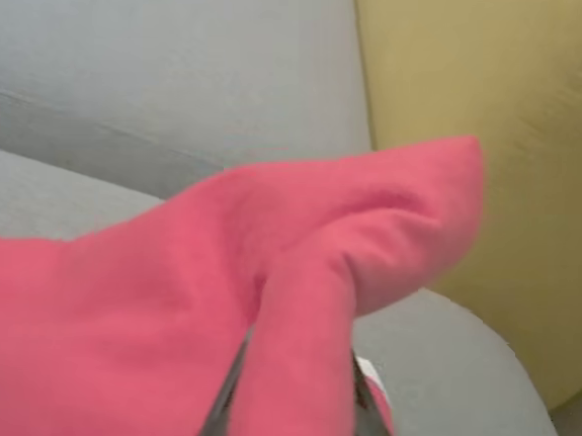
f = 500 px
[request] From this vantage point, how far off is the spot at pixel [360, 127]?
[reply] About 66.0 centimeters.
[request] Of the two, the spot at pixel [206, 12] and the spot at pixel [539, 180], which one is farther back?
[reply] The spot at pixel [206, 12].
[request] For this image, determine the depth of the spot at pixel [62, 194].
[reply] About 32.6 centimeters.
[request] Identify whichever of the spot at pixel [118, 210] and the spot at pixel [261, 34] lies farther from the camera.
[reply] The spot at pixel [261, 34].
